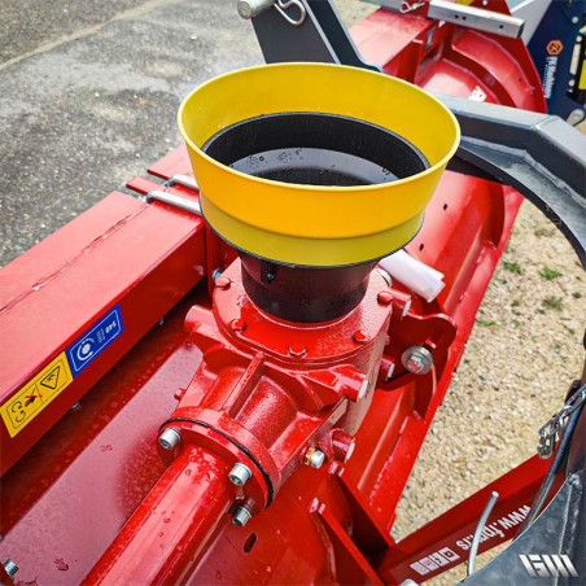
Operator: how far is it pixel 471,134 to the yellow funnel near 301,204
[m]
Robot: 0.491 metres
Operator: Between pixel 1,298 and the yellow funnel, which is nearer the lens?
Robot: The yellow funnel
Operator: Can you tell how far pixel 471,134 is from the camera (m)?
Robot: 1.264 metres
Operator: how far is it pixel 1,298 to pixel 516,490
[m]
Robot: 0.651 metres
